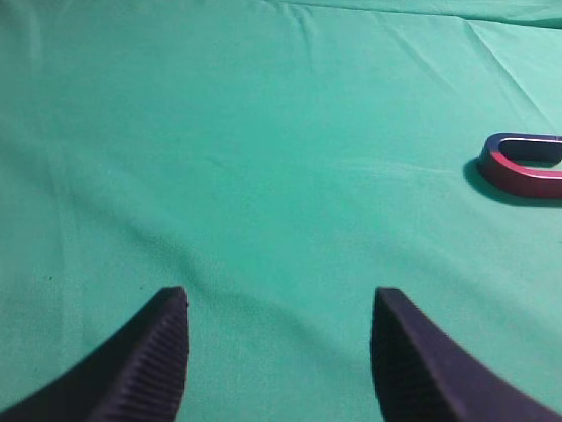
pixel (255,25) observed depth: 50.5 centimetres
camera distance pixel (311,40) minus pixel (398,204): 17.1 centimetres
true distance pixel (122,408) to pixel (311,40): 46.2 centimetres
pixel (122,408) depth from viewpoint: 7.6 centimetres
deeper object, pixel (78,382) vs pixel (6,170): pixel (6,170)
